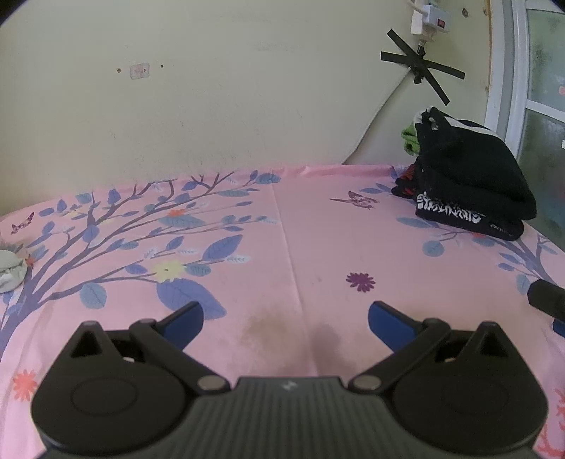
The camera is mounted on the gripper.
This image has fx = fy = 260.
In terms of depth, which comes first from the camera: pixel 180,268 or pixel 452,351? Use a full sentence. Answer: Of the two, pixel 180,268 and pixel 452,351, the one nearest the camera is pixel 452,351.
Can you tell how far pixel 307,58 is from the camera? Use a full sentence. Answer: From where the picture was taken, pixel 307,58 is about 35.6 cm away.
Of pixel 215,79 and pixel 247,266, which sits deeper in the scene? Use a full sentence. Answer: Comparing pixel 247,266 and pixel 215,79, the more distant object is pixel 215,79.
